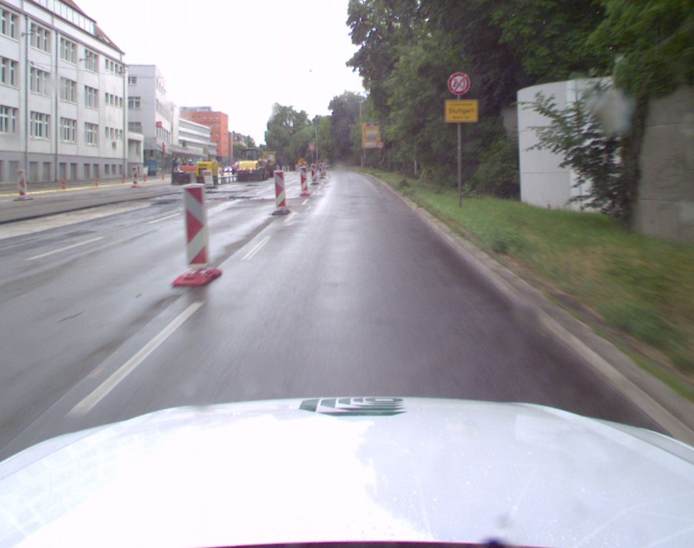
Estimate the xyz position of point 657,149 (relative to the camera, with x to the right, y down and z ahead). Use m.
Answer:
(6.27, -2.50, 12.61)

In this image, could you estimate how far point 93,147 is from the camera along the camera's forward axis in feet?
212

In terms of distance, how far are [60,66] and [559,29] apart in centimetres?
4968

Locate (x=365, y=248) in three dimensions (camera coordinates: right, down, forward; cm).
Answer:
(31, -48, 1097)

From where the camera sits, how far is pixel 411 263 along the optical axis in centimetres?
944

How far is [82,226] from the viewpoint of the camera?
15.7 metres

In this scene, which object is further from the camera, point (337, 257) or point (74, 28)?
point (74, 28)

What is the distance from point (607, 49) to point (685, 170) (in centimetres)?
994

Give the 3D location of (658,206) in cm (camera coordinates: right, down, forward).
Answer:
(632, -140, 1285)

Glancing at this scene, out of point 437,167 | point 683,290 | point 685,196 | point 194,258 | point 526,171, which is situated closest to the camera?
point 683,290

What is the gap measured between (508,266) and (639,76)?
6.95 meters

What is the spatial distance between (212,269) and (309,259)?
1837 mm

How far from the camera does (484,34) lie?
26093mm

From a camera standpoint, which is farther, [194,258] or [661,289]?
[194,258]

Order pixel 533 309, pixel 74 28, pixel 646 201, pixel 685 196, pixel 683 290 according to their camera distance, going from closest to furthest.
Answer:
pixel 533 309 → pixel 683 290 → pixel 685 196 → pixel 646 201 → pixel 74 28

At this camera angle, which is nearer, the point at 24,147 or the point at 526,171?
the point at 526,171

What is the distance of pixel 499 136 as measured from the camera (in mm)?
25277

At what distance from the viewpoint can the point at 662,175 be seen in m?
12.6

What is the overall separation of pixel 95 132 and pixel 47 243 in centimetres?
5895

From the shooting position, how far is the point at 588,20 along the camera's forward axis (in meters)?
20.3

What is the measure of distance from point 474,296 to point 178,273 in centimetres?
403

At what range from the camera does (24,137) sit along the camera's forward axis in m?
50.2

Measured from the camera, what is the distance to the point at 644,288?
255 inches
